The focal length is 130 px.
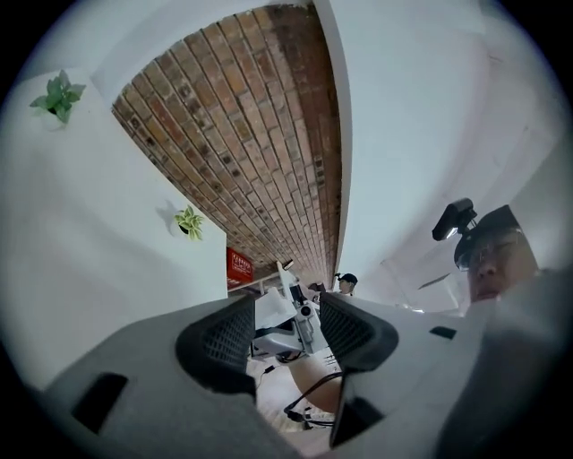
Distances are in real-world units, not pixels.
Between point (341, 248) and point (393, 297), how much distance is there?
302.8 cm

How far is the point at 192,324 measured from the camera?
0.05 m

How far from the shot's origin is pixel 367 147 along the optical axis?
0.50 metres

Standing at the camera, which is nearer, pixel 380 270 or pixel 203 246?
pixel 203 246

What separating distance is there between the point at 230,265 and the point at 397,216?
1.63 metres

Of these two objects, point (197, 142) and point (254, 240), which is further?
point (254, 240)

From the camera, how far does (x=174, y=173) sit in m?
0.48

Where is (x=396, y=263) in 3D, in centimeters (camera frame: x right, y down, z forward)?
(275.8, 86.5, 282.5)

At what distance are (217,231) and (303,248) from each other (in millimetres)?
981

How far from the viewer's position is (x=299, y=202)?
2.821ft

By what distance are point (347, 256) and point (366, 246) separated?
0.888 ft

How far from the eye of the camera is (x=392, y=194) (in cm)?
84.1

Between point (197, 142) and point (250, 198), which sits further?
point (250, 198)

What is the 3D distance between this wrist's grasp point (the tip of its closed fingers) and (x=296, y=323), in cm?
13.2

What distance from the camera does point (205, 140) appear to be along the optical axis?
0.43 meters

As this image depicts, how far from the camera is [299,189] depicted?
2.559ft

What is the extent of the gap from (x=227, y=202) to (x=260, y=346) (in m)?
0.71

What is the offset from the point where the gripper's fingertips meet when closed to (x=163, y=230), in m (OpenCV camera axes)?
(-0.322, -0.049, 0.164)

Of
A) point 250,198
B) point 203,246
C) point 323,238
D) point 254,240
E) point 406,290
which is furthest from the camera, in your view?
point 406,290

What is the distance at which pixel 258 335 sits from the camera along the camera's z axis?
11.9 cm

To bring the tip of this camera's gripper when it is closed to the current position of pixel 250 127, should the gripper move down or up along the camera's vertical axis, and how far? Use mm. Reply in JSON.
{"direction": "up", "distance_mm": 458}

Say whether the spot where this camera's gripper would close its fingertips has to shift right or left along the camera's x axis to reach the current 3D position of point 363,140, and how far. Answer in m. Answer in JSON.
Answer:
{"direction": "right", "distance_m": 0.314}

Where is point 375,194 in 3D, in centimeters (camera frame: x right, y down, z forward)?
(58.1, -22.3, 78.3)

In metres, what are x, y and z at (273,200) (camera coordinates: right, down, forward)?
(-0.080, -0.170, 0.789)

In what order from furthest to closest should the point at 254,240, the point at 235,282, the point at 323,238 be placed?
the point at 323,238 → the point at 235,282 → the point at 254,240

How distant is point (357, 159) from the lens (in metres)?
0.54

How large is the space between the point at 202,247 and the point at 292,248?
97.0cm
